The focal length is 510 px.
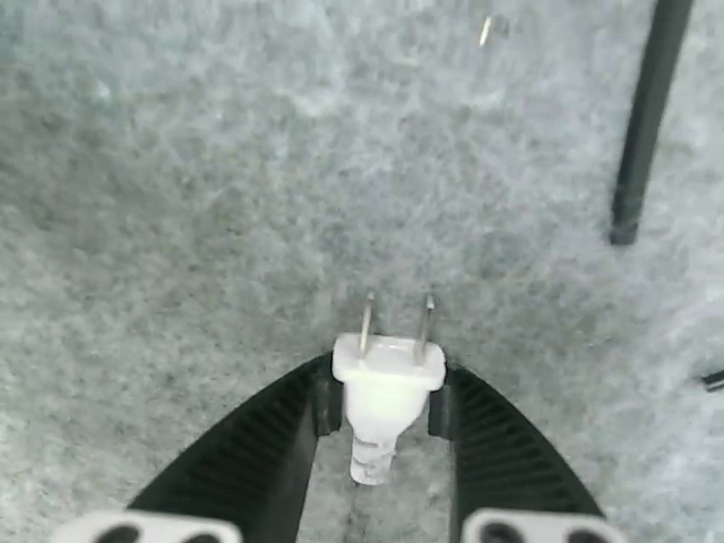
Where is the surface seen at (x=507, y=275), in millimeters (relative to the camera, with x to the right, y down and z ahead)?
(30, 1, 114)

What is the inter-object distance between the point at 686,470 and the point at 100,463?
0.160 metres

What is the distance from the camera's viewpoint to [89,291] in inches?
4.82

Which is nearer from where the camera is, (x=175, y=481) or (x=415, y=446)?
(x=175, y=481)

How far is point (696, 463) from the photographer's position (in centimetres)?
13.2

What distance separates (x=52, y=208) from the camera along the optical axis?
0.114 metres

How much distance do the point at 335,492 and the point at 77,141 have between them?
108 mm

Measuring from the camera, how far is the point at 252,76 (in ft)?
0.329

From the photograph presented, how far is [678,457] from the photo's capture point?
132mm

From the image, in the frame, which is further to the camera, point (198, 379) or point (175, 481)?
point (198, 379)

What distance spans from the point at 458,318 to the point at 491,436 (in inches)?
1.19

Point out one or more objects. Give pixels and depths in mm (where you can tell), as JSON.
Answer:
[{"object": "black cord", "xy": [645, 113]}, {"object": "small white two-prong plug", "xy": [386, 365], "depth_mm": 112}]

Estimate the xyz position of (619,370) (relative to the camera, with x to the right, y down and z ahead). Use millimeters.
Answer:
(59, 24, 122)

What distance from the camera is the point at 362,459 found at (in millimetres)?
128

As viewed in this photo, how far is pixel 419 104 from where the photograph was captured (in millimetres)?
100

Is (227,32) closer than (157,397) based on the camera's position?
Yes

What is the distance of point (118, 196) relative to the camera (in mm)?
112

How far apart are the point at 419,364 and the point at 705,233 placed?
0.066 m
